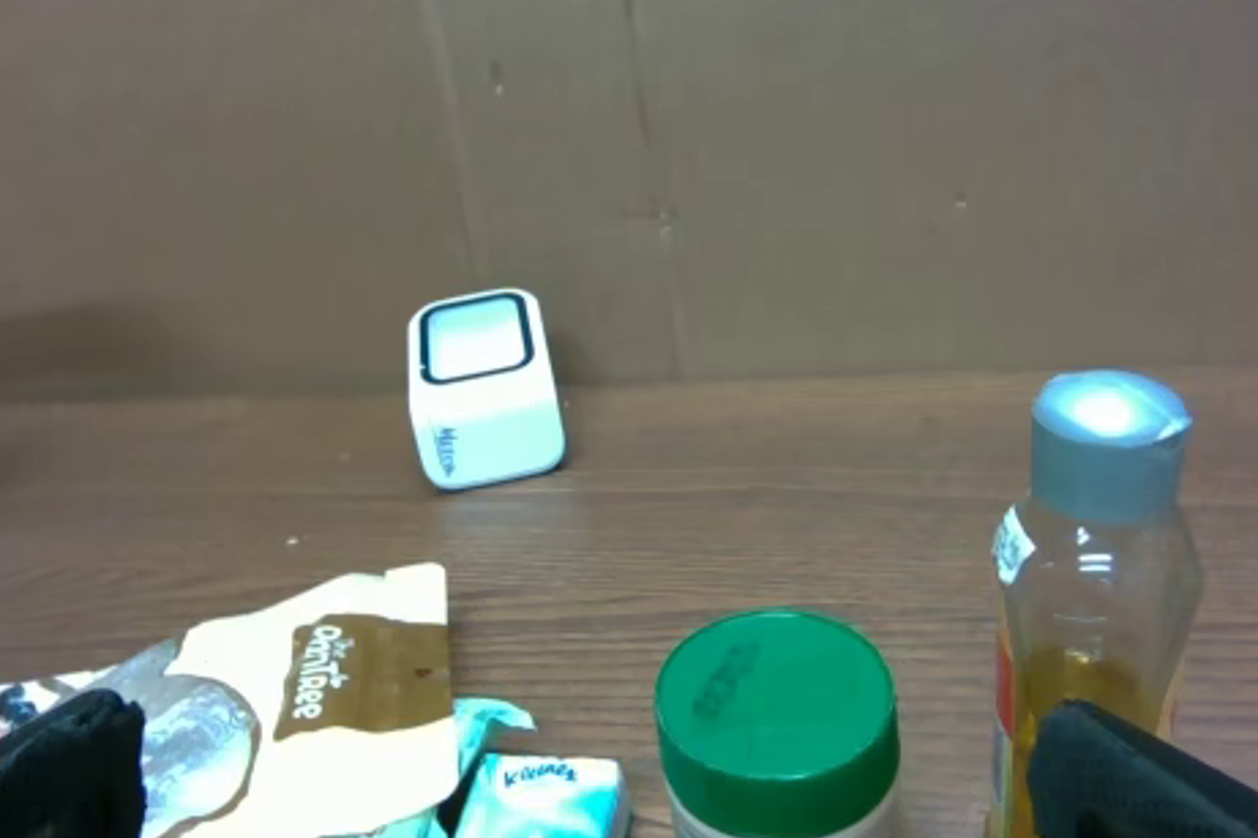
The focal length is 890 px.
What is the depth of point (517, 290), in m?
0.608
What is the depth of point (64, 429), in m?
0.783
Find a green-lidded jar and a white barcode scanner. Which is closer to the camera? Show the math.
Green-lidded jar: at (776, 762), depth: about 22.0 cm
White barcode scanner: at (484, 388), depth: about 54.1 cm
Comparison: 22.0 < 54.1
Answer: green-lidded jar
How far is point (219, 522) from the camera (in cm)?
57.2
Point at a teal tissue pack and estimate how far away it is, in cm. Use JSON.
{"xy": [533, 836], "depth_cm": 28.0}
